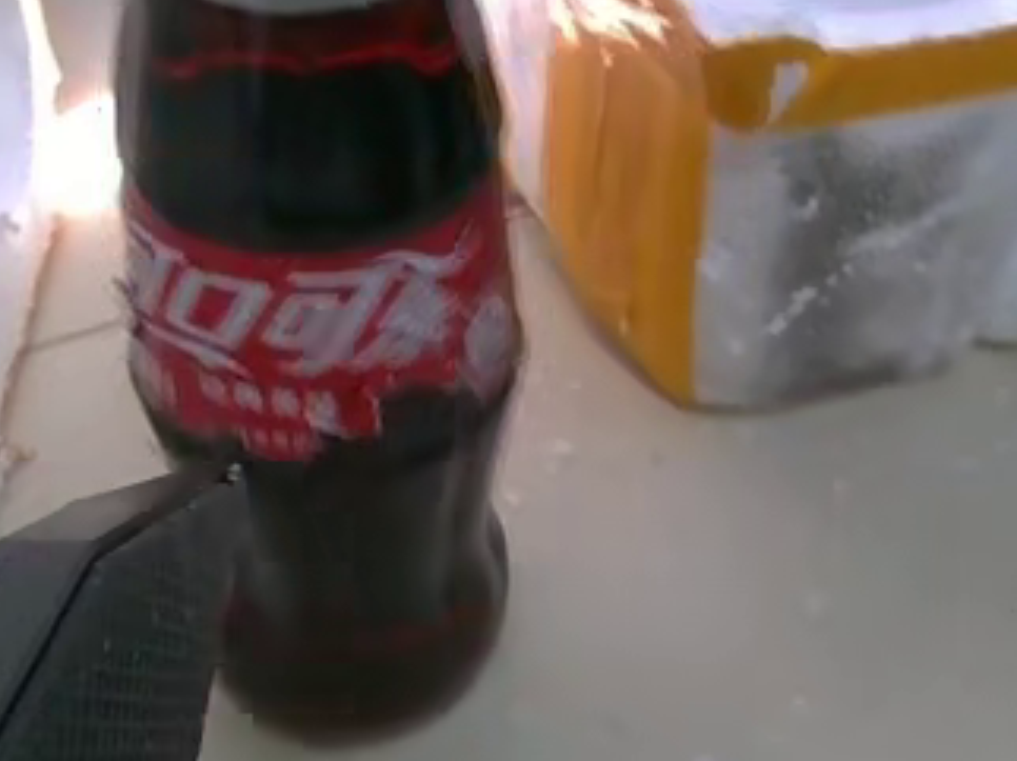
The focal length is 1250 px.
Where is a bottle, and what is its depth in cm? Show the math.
Position in the image: (320, 282)
Edge pixels: (124, 201), (496, 184)
Span in pixels = √((496 − 124)² + (201 − 184)²) = 372 px
True span ≈ 5.0 cm
Distance from the camera = focal length × true span / span in pixels = 1250 × 5.0 / 372 = 16.8 cm
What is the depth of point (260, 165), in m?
0.154
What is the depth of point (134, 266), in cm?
17.3
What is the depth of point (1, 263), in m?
0.262
